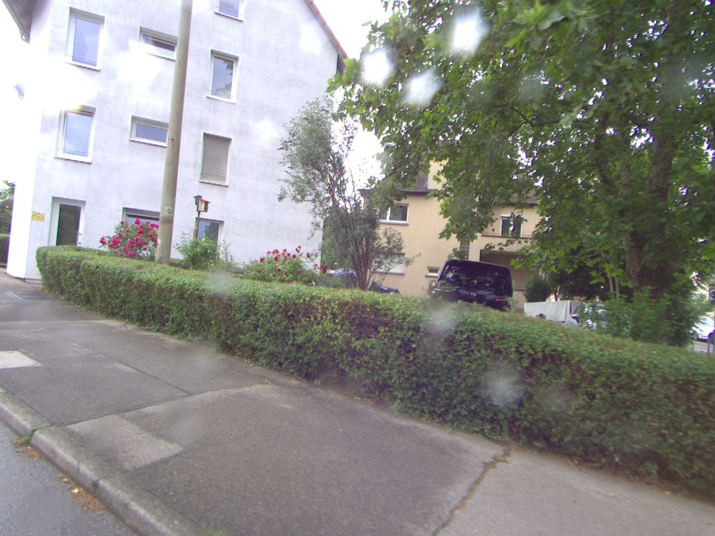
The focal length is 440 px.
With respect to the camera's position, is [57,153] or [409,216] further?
[409,216]

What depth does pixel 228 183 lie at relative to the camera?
49.0ft

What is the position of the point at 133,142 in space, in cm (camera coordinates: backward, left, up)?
(-1378, 694, 375)

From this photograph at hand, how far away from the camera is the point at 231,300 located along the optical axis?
19.4ft

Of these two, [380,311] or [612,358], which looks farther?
[380,311]

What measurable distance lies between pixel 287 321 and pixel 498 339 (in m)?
2.58

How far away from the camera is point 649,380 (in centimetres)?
323

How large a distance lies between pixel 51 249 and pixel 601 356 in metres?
12.1

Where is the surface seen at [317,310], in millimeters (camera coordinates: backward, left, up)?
(-5141, 468, -477)

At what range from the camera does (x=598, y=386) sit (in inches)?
134

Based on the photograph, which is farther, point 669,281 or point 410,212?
point 410,212

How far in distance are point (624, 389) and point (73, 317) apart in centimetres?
851

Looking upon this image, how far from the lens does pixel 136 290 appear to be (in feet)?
24.3

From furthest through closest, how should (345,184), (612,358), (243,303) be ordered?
(345,184) → (243,303) → (612,358)

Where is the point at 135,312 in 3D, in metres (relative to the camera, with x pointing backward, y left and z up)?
(-7.64, 3.86, -0.75)

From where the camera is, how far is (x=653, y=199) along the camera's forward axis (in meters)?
7.33

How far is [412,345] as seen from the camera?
4324mm

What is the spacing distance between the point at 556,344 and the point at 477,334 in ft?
2.09

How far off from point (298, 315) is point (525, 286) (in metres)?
21.3

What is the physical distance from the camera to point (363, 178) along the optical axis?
8.24 m

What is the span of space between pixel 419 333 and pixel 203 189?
12153mm

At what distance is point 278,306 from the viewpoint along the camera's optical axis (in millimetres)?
5395

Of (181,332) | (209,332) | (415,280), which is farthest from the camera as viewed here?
(415,280)
